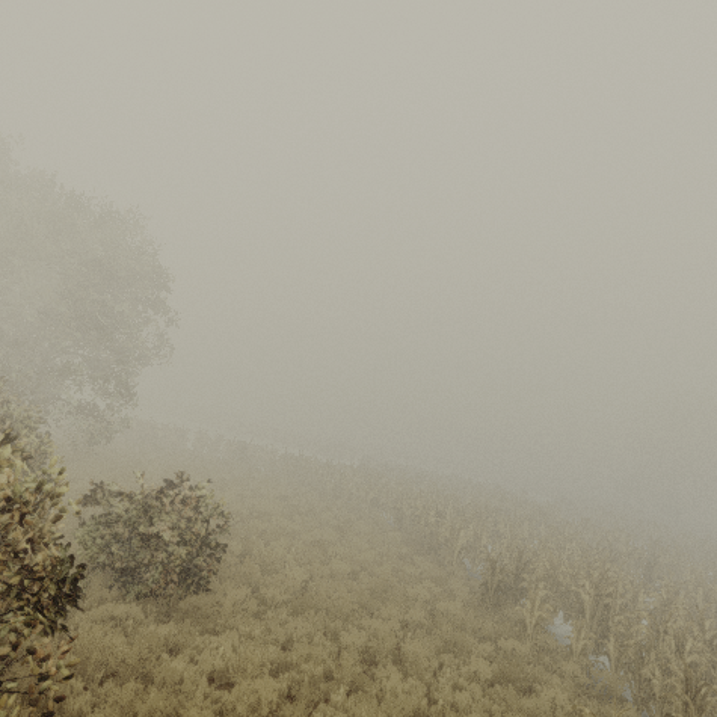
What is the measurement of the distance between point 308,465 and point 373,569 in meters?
15.5

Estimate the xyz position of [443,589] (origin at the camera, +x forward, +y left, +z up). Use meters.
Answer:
(14.76, -2.41, -6.79)

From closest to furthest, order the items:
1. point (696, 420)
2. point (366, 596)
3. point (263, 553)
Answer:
point (366, 596) → point (263, 553) → point (696, 420)

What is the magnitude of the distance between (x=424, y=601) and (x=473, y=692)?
13.6ft

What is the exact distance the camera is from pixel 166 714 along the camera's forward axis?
6696 millimetres

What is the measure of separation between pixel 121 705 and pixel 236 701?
1.64 metres

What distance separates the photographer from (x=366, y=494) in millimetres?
25169

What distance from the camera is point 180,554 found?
10.1m

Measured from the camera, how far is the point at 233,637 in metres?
8.88

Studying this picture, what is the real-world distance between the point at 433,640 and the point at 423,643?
36 cm

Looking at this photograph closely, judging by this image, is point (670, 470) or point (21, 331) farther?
point (670, 470)

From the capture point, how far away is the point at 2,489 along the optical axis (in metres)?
5.55

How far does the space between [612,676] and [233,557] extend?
8.66m

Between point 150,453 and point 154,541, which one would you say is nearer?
point 154,541

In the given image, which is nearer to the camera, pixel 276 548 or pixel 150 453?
pixel 276 548

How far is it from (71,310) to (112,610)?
15922mm

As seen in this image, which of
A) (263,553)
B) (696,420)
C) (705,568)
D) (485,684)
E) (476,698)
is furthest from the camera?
(696,420)

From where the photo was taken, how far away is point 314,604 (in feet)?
36.0
